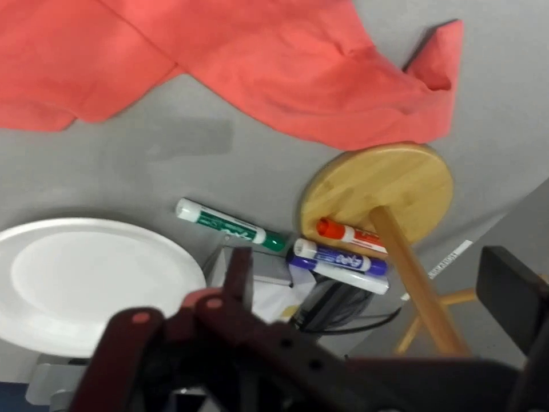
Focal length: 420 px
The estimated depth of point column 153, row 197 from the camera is 0.388 metres.
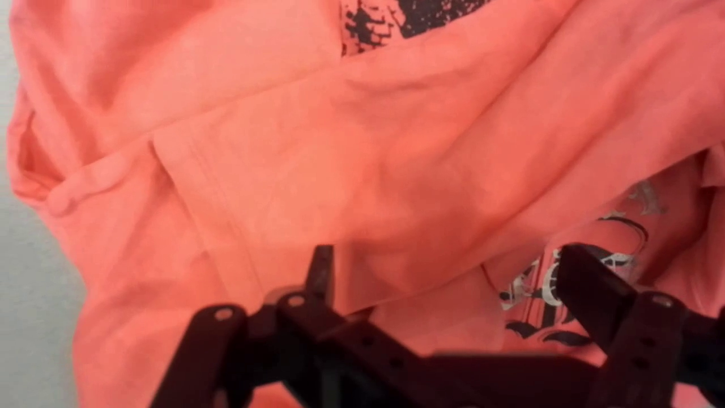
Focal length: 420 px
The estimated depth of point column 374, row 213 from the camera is 0.191 metres.
